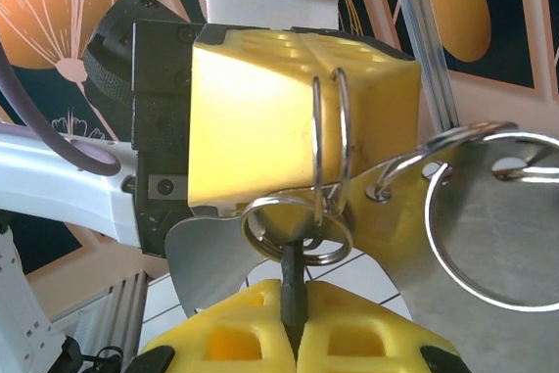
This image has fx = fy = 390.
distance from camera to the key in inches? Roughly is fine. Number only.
3
